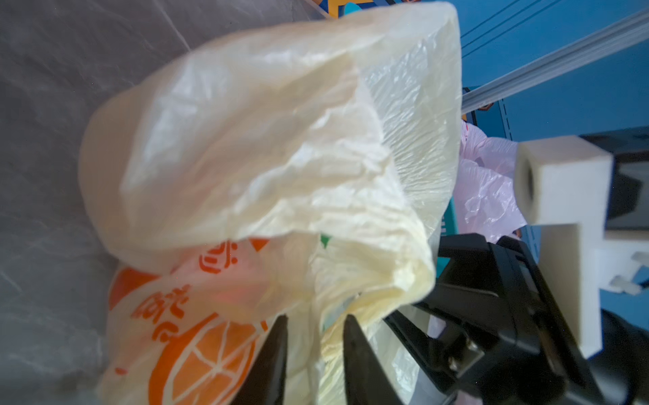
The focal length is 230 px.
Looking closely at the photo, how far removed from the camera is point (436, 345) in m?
0.15

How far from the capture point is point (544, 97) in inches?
25.60

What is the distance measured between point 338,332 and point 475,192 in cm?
41.4

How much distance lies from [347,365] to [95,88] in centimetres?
27.1

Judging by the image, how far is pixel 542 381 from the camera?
0.11 meters

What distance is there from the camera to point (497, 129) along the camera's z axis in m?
0.73

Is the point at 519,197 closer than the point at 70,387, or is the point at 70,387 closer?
the point at 519,197

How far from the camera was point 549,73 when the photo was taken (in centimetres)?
61.9

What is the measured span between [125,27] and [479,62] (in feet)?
2.54

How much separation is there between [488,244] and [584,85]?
2.569 feet

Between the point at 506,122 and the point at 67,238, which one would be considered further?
the point at 506,122

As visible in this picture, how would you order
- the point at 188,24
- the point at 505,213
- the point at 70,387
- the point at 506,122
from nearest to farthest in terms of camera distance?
the point at 70,387 < the point at 188,24 < the point at 505,213 < the point at 506,122

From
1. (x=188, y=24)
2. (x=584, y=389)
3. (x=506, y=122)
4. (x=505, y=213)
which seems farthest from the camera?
(x=506, y=122)

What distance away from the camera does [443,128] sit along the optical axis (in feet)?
0.46

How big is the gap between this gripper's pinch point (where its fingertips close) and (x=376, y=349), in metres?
0.14

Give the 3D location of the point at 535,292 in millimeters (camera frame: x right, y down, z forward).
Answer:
(130, 53, 136)

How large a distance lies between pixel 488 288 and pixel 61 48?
364mm

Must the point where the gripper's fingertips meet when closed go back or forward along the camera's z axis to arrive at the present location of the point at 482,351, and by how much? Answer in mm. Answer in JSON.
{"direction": "forward", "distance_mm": 26}

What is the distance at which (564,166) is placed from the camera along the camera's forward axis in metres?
0.10

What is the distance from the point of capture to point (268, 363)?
0.223 ft

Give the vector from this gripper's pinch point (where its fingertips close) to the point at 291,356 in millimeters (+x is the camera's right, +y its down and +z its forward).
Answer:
(-12, 16, 6)

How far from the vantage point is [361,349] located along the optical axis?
0.07 m

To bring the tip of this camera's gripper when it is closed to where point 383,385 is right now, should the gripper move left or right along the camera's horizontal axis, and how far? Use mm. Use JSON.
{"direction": "right", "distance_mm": 17}

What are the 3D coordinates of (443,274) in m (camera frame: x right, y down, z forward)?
(0.098, 0.055, 0.176)

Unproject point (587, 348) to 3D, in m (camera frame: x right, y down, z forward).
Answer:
(0.131, 0.068, 0.110)

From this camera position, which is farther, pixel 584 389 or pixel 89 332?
pixel 89 332

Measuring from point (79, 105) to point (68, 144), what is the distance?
0.03 m
